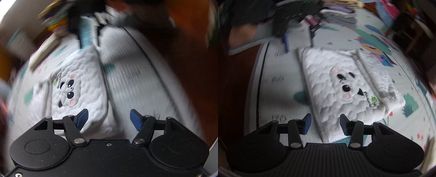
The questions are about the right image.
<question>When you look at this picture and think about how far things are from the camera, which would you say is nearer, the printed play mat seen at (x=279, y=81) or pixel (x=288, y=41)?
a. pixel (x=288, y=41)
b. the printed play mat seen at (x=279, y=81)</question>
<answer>b.</answer>
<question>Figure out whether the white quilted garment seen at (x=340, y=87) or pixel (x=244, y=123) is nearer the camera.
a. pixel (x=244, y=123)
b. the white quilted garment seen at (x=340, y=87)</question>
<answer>a.</answer>
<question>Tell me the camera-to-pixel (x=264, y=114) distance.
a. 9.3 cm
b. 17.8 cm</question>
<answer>b.</answer>
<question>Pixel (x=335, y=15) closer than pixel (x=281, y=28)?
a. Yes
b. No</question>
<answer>b.</answer>
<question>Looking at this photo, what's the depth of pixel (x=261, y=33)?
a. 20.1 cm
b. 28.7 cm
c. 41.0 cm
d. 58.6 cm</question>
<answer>b.</answer>
